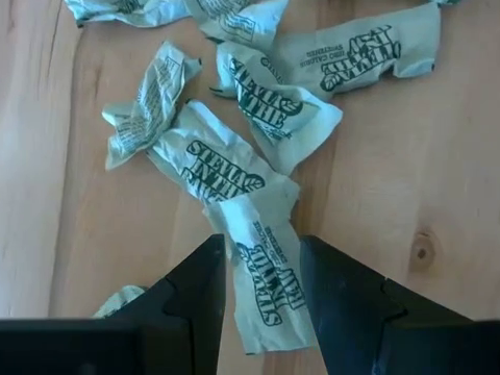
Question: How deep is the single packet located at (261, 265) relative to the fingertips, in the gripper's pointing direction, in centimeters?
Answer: 0.6

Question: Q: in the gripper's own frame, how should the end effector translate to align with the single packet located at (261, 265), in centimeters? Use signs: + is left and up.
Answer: [0.0, -0.9]

